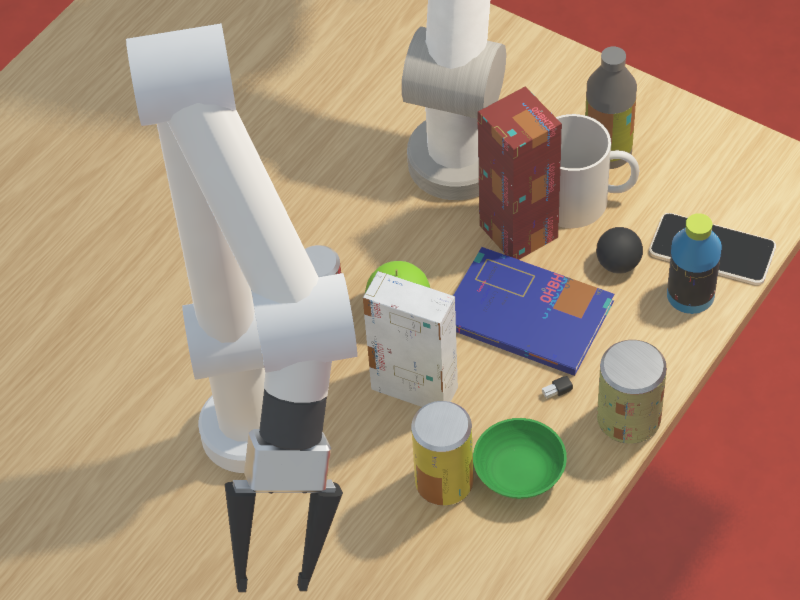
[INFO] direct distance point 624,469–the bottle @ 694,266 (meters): 0.25
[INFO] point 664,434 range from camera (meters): 2.37
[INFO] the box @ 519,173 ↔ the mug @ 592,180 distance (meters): 0.13
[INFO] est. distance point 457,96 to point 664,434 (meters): 0.47
